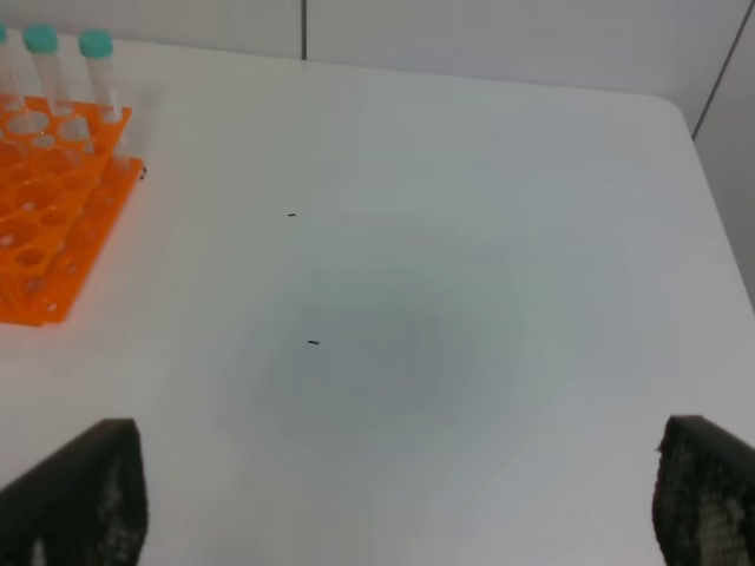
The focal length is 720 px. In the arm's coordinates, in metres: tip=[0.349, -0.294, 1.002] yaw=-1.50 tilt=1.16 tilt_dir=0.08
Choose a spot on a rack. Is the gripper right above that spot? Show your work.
Rack: at (47, 225)
Going straight down, the gripper lands: below the image
Gap right in the image ≈ -0.204 m
Gap up in the image ≈ 0.288 m
Image right, in the arm's axes = (cos(yaw), sin(yaw)) = (cos(-1.50), sin(-1.50)) = (0.071, -0.997)
Image up, in the arm's axes = (-sin(yaw), cos(yaw)) = (0.997, 0.071)
Move = gap right * image right + gap up * image up = -0.204 * (0.071, -0.997) + 0.288 * (0.997, 0.071) = (0.273, 0.224) m
Target = tip + move = (0.349, -0.294) + (0.273, 0.224) = (0.622, -0.070) m
Distance to move = sqrt(0.273^2 + 0.224^2) = 0.353 m
Lined up (within 0.02 m)? 0.353 >= 0.02, so no
